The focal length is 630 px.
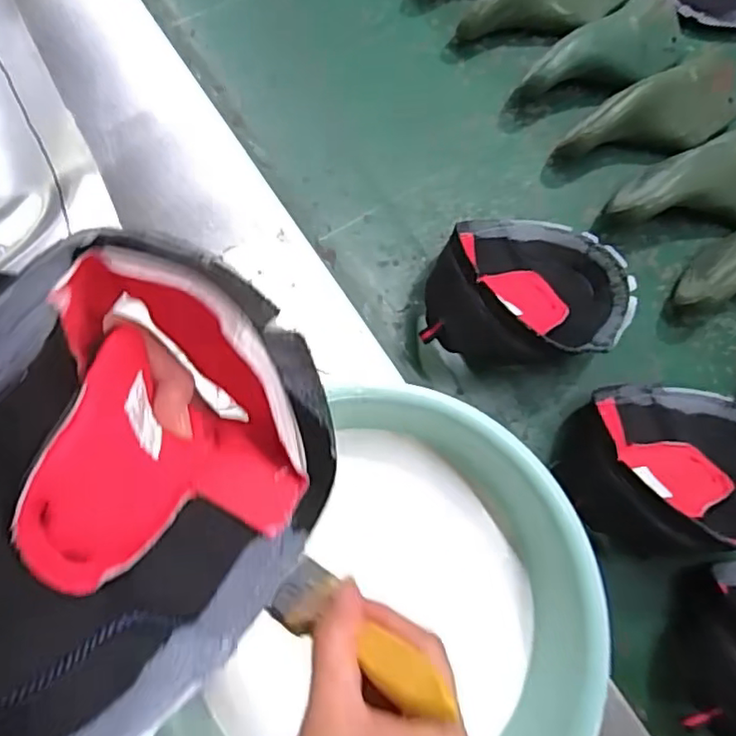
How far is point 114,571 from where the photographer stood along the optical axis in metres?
0.259

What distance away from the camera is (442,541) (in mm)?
510

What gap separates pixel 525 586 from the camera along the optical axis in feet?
1.656

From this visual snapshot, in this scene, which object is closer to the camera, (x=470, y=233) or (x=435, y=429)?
(x=435, y=429)

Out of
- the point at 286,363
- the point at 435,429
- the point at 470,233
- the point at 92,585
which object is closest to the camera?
the point at 92,585

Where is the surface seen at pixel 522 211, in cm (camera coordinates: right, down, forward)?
(16.3, -16.9, 67.0)

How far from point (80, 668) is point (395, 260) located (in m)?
0.471

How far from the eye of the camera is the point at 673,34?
710 mm

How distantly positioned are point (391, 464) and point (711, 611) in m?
0.292

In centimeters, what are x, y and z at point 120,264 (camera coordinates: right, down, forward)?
(-9.8, -4.1, 23.6)

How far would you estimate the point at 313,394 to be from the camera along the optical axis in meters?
0.296

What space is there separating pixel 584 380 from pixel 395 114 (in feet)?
1.128

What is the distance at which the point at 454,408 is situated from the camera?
1.531 feet

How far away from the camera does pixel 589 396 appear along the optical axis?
2.075 feet

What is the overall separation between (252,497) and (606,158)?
57.8cm

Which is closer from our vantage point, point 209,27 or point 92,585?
point 92,585

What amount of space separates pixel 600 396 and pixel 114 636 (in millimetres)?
486

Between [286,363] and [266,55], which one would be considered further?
[266,55]

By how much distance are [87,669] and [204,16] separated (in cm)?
66.4

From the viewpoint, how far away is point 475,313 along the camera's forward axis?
1.760 feet

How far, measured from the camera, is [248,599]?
28.8cm

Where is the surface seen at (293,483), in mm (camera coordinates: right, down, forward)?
(-38, 56, 314)

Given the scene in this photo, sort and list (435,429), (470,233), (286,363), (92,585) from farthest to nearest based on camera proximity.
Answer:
(470,233)
(435,429)
(286,363)
(92,585)
